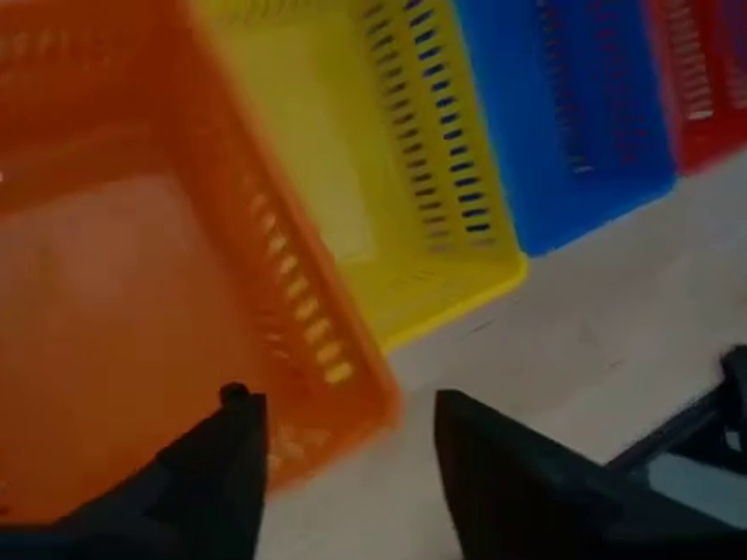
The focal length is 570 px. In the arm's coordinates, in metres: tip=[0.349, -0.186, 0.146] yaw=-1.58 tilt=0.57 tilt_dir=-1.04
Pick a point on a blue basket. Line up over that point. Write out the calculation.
Blue basket: at (561, 53)
Going straight down, the gripper lands at: (164, 346)
Offset right in the image ≈ 0.216 m
Offset up in the image ≈ 0.152 m
Image right, in the arm's axes = (cos(yaw), sin(yaw)) = (cos(-1.58), sin(-1.58)) = (-0.009, -1.000)
Image up, in the arm's axes = (-sin(yaw), cos(yaw)) = (1.000, -0.009)
Move = offset right · image right + offset up · image up = 0.216 · (-0.009, -1.000) + 0.152 · (1.000, -0.009) = (0.150, -0.217) m
Target = tip + move = (0.349, -0.186) + (0.150, -0.217) = (0.499, -0.403) m
Distance to move = √(0.150² + (-0.217)²) = 0.264 m
Lined up to begin with (within 0.02 m)? 0.264 ≥ 0.02, so no
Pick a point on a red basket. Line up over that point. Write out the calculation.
Red basket: at (716, 34)
Going straight down, the gripper lands at: (164, 346)
Offset right in the image ≈ 0.304 m
Offset up in the image ≈ 0.168 m
Image right, in the arm's axes = (cos(yaw), sin(yaw)) = (cos(-1.58), sin(-1.58)) = (-0.009, -1.000)
Image up, in the arm's axes = (-sin(yaw), cos(yaw)) = (1.000, -0.009)
Move = offset right · image right + offset up · image up = 0.304 · (-0.009, -1.000) + 0.168 · (1.000, -0.009) = (0.165, -0.306) m
Target = tip + move = (0.349, -0.186) + (0.165, -0.306) = (0.514, -0.492) m
Distance to move = √(0.165² + (-0.306)²) = 0.348 m
Lined up to begin with (within 0.02 m)? 0.348 ≥ 0.02, so no
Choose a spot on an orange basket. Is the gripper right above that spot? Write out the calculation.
Orange basket: at (68, 269)
Going straight down, the gripper lands at: (164, 346)
Offset right in the image ≈ -0.036 m
Offset up in the image ≈ 0.033 m
Image right, in the arm's axes = (cos(yaw), sin(yaw)) = (cos(-1.58), sin(-1.58)) = (-0.009, -1.000)
Image up, in the arm's axes = (-sin(yaw), cos(yaw)) = (1.000, -0.009)
Move = offset right · image right + offset up · image up = -0.036 · (-0.009, -1.000) + 0.033 · (1.000, -0.009) = (0.033, 0.036) m
Target = tip + move = (0.349, -0.186) + (0.033, 0.036) = (0.382, -0.150) m
Distance to move = √(0.033² + 0.036²) = 0.049 m
Lined up (within 0.02 m)? 0.049 ≥ 0.02, so no
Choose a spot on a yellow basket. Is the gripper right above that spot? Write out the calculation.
Yellow basket: at (348, 67)
Going straight down, the gripper lands at: (164, 346)
Offset right in the image ≈ 0.089 m
Offset up in the image ≈ 0.129 m
Image right, in the arm's axes = (cos(yaw), sin(yaw)) = (cos(-1.58), sin(-1.58)) = (-0.009, -1.000)
Image up, in the arm's axes = (-sin(yaw), cos(yaw)) = (1.000, -0.009)
Move = offset right · image right + offset up · image up = 0.089 · (-0.009, -1.000) + 0.129 · (1.000, -0.009) = (0.128, -0.090) m
Target = tip + move = (0.349, -0.186) + (0.128, -0.090) = (0.477, -0.276) m
Distance to move = √(0.128² + (-0.090)²) = 0.156 m
Lined up (within 0.02 m)? 0.156 ≥ 0.02, so no
